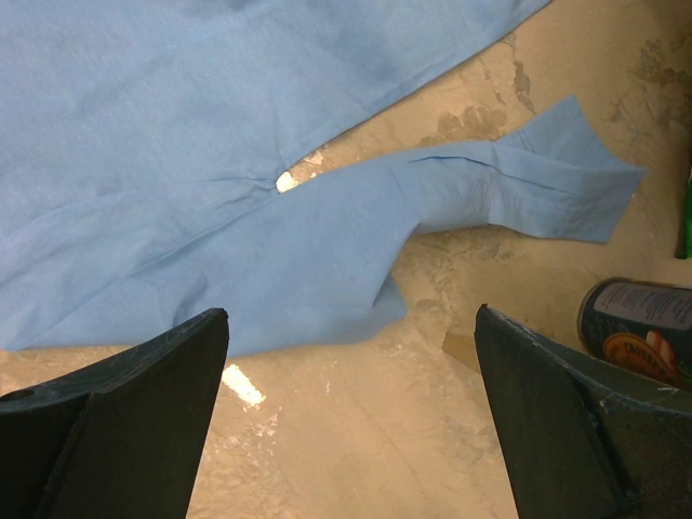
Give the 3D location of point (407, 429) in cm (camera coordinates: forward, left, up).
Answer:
(33.6, -4.1, -12.9)

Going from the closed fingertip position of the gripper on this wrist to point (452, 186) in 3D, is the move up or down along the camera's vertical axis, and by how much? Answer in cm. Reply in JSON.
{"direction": "up", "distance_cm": 7.0}

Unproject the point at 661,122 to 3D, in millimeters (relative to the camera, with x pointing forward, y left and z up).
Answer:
(365, -267, 125)

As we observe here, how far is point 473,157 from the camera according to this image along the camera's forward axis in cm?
30.8

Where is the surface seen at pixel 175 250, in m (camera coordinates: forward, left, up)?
(0.282, 0.119, 0.011)

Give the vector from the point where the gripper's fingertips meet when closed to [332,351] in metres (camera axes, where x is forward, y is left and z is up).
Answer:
(0.168, 0.015, -0.046)

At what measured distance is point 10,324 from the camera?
0.267 meters

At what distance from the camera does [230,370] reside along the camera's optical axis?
0.302 metres

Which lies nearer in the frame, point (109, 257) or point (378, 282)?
point (378, 282)

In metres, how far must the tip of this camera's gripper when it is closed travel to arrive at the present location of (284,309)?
0.129

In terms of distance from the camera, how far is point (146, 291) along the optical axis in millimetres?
265

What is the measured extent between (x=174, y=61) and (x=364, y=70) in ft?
0.415

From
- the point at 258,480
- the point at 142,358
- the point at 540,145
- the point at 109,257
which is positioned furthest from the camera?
the point at 540,145

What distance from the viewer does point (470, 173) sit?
29.7 cm

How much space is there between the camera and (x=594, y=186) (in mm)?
324

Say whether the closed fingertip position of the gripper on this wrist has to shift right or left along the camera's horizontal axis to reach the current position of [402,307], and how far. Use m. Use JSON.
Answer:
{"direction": "right", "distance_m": 0.034}

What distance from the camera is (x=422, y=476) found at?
342mm

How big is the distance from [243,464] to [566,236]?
0.308 metres

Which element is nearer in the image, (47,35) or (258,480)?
(47,35)

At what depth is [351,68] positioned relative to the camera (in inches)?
11.66

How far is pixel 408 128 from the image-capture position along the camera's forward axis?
12.45 inches

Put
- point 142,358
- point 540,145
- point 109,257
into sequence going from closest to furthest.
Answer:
point 142,358 → point 109,257 → point 540,145

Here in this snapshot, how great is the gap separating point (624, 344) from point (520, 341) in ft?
0.856

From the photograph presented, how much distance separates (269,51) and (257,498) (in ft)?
1.050

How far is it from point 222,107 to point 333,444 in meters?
0.256

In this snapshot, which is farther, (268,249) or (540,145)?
(540,145)

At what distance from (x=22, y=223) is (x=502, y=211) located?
324 mm
